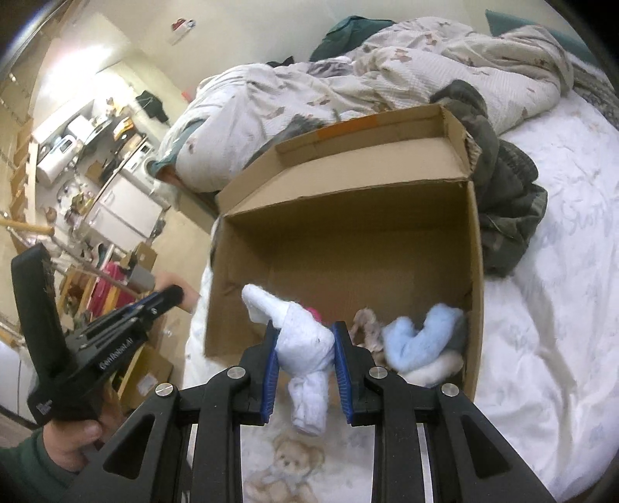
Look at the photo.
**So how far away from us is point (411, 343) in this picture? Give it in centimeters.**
18.4cm.

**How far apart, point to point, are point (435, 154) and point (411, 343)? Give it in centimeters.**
18.7cm.

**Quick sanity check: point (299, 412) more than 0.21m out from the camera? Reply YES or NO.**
NO.

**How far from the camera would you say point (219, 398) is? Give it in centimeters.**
6.4cm.

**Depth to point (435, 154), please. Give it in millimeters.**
200mm.

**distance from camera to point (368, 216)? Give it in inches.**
9.7in.

